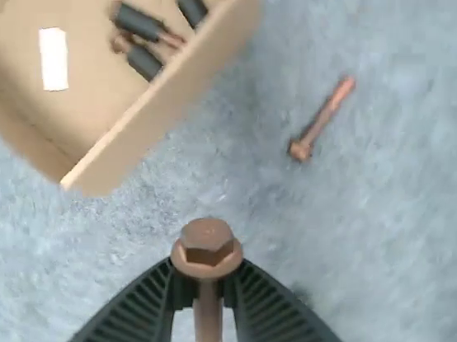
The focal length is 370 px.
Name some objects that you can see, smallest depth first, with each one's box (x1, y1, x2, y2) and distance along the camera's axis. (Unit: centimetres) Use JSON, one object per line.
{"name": "black cylindrical part", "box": [127, 45, 163, 82], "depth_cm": 28.7}
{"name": "black cylindrical part", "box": [113, 2, 165, 42], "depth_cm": 28.8}

